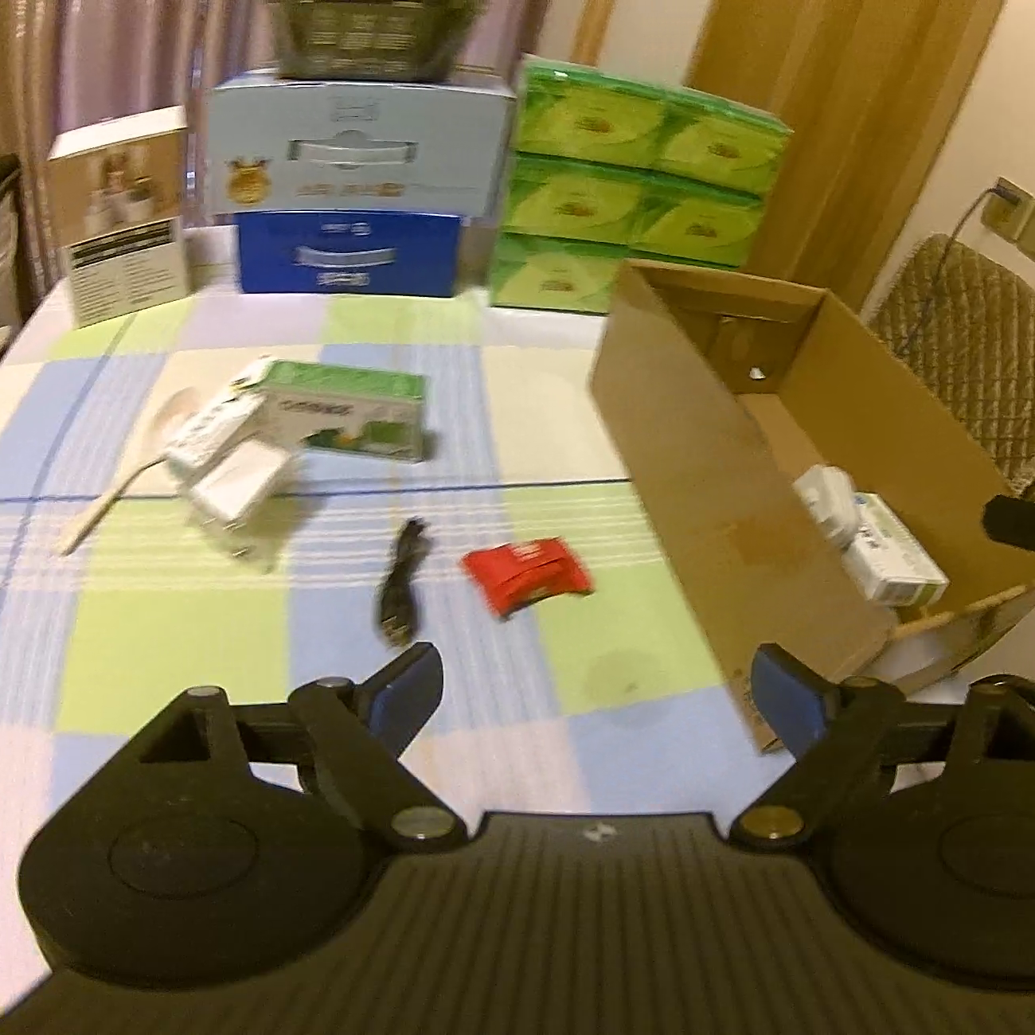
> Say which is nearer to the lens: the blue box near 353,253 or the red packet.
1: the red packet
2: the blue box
1: the red packet
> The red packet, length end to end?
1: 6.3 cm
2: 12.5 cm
1: 6.3 cm
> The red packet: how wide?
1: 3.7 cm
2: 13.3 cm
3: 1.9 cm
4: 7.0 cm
1: 3.7 cm
